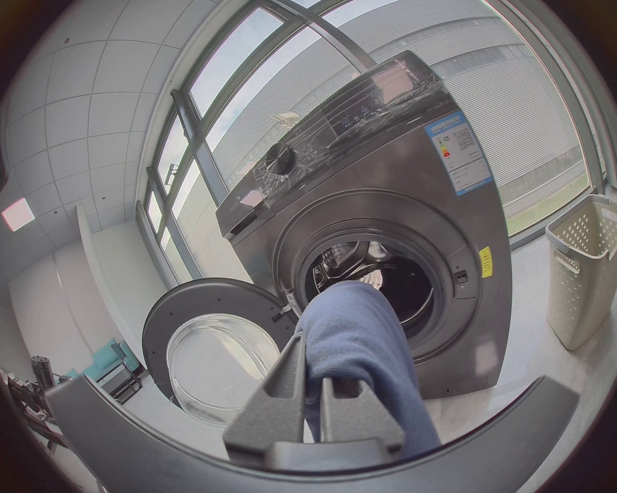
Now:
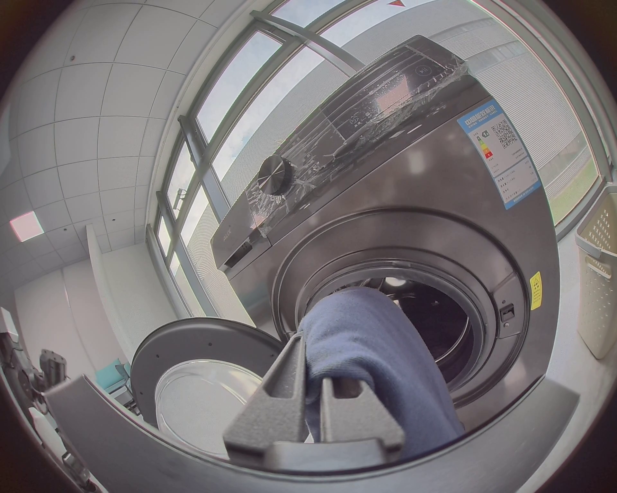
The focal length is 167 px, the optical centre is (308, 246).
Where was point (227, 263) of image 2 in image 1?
[232, 231]
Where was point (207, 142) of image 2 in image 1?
[201, 116]
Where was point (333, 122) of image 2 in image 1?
[329, 120]
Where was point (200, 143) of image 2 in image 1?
[193, 117]
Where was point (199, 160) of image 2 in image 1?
[192, 135]
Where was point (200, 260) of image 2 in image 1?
[192, 235]
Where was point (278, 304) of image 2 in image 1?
[277, 265]
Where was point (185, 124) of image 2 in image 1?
[178, 97]
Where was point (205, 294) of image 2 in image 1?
[197, 269]
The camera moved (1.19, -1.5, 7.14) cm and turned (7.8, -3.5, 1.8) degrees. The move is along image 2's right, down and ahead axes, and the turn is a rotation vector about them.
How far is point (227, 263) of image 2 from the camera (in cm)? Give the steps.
In image 1: (232, 231)
Lens distortion: too large to triangulate
Estimated depth ≈ 36.0 cm
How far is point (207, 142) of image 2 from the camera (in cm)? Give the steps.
In image 1: (201, 116)
Lens distortion: too large to triangulate
Estimated depth ≈ 145.0 cm
